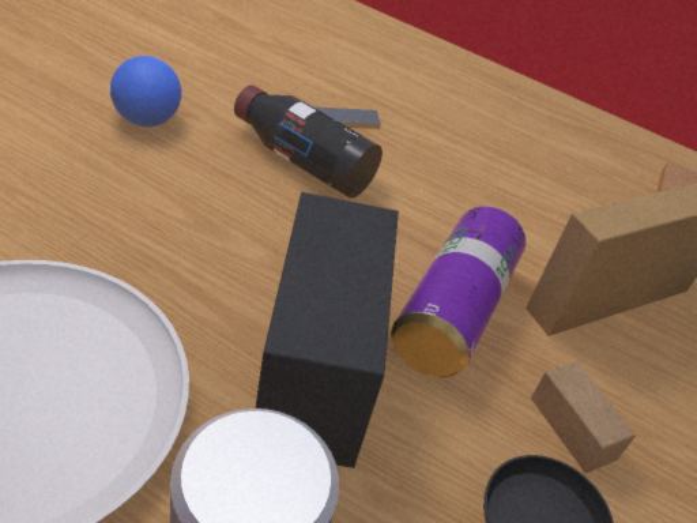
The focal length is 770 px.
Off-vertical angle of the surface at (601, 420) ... 90 degrees
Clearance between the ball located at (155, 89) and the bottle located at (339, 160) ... 0.04 meters
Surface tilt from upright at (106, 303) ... 68 degrees
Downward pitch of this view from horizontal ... 44 degrees
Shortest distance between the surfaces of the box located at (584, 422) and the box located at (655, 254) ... 0.04 meters
